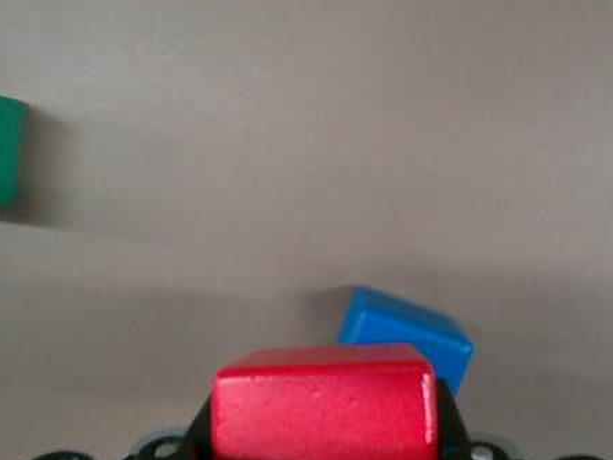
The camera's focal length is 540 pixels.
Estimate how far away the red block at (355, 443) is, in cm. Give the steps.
True size ≈ 5.3 cm
Endpoints: (210, 443), (438, 443)
Size in the image = 438 − 210 = 228 px
Distance = focal length × true size / size in the image = 540 × 5.3 / 228 = 12.6 cm
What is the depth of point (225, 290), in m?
0.26
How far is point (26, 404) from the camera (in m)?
0.26
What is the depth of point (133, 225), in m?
0.26
